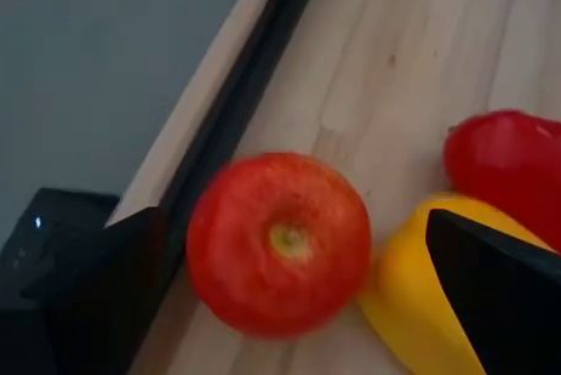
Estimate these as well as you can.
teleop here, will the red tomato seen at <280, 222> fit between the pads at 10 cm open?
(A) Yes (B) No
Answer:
(A)
